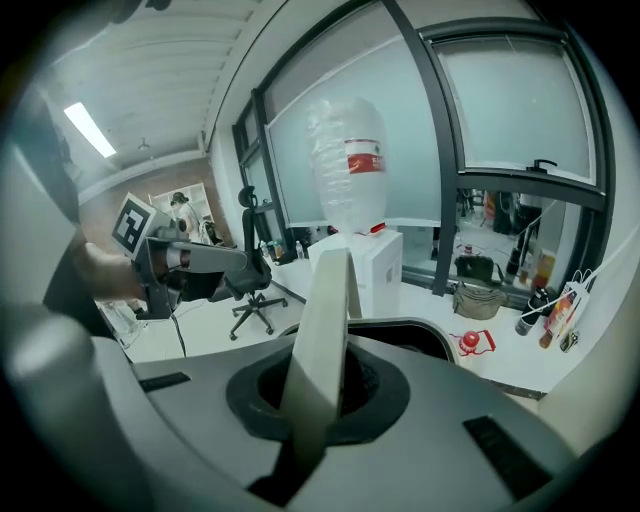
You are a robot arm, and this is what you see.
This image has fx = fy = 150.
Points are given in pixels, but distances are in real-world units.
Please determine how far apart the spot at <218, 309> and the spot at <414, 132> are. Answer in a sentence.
In the real scene, the spot at <218, 309> and the spot at <414, 132> are separated by 100.9 in, point to point.

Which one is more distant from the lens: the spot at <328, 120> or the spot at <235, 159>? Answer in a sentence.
Of the spot at <328, 120> and the spot at <235, 159>, the more remote from the camera is the spot at <235, 159>.

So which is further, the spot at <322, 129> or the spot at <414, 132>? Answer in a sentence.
As for the spot at <322, 129> and the spot at <414, 132>, the farther away is the spot at <414, 132>.

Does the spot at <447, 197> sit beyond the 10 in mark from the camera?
yep

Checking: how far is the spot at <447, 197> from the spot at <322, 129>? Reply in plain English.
Straight-line distance, the spot at <447, 197> to the spot at <322, 129>: 26.6 in.

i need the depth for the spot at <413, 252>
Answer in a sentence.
The picture puts the spot at <413, 252> at a depth of 38.9 in.

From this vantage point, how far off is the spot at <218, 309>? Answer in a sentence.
The spot at <218, 309> lies at roughly 66.7 in from the camera.

